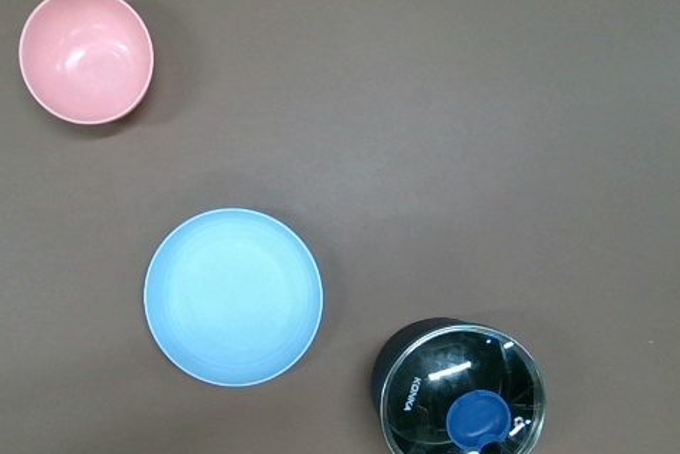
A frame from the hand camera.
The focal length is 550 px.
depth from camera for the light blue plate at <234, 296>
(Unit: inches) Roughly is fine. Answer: About 25 inches
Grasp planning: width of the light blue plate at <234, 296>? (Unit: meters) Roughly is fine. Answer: About 0.20 meters
